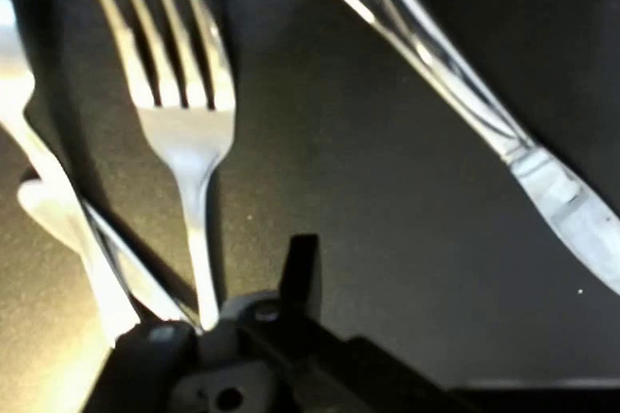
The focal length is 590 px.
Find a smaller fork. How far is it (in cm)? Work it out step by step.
Position in the image: (188, 121)
Edges: (150, 144), (234, 117)
Span in the image = sqrt((234 - 150)^2 + (144 - 117)^2) = 88 px
Actual span: about 2.4 cm
Distance = focal length * actual span / span in the image = 590 * 2.4 / 88 = 16.1 cm
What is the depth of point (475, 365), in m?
0.238
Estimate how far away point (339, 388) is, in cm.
8.7
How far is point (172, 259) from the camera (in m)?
0.186
